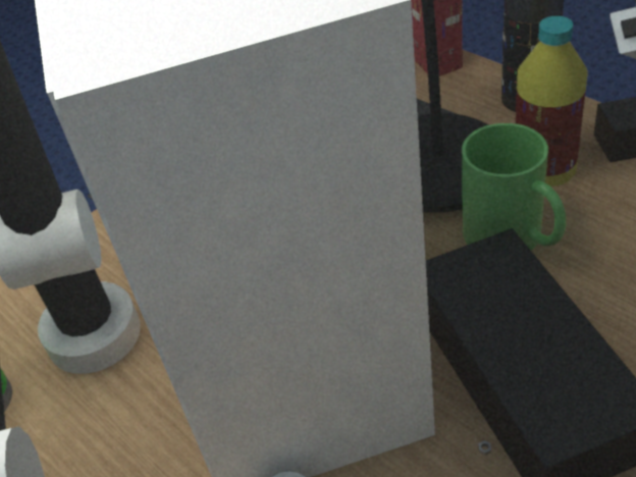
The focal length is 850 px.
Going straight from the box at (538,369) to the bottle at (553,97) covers 284 mm.
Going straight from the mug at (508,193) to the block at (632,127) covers 200 mm.
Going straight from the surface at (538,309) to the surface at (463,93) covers 397 mm.
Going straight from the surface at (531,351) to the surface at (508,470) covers 96 mm.
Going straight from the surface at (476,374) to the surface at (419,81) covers 480 mm.
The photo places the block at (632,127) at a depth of 876 mm.
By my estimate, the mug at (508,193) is 767 mm from the camera.
